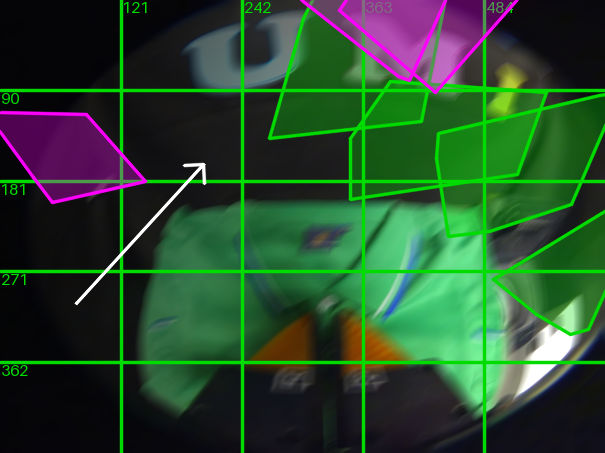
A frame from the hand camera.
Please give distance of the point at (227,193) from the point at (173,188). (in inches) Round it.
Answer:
9
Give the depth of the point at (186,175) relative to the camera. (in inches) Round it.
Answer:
25
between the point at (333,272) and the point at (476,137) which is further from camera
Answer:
point at (476,137)
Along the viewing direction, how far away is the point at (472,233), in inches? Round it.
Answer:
7
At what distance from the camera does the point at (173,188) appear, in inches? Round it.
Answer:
26
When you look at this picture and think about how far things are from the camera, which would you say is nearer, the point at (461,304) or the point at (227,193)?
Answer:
point at (461,304)
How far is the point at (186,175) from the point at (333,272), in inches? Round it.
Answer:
27
